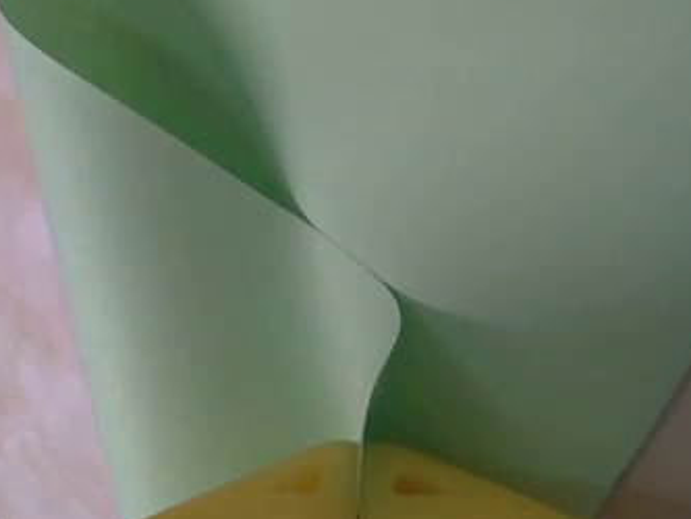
How far away does point (x=472, y=48) sit from the point where this was shot? Roughly is fine. Answer: Point (x=472, y=48) sits about 8 cm away.
How far does point (x=467, y=412) lie from the point of view of this shot? Roughly is fine. Answer: About 9 cm from the camera.
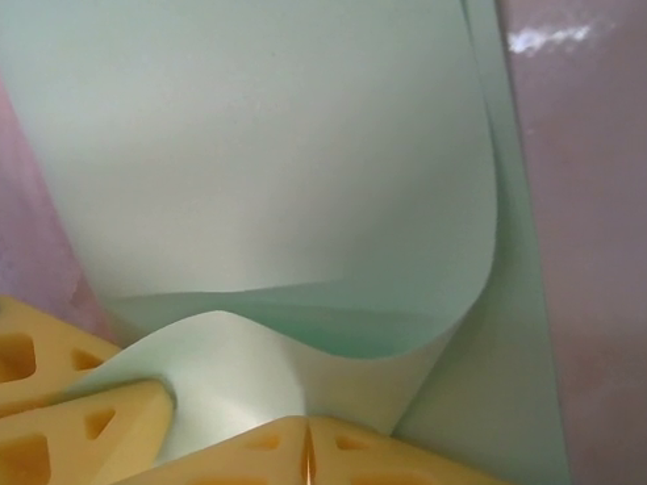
How far away does point (x=370, y=264) sit from the point where this was shot? Roughly is fine. Answer: Point (x=370, y=264) sits about 7 cm away.
How far does point (x=320, y=280) lie from the point of view of this shot? Roughly is fine. Answer: About 8 cm from the camera.
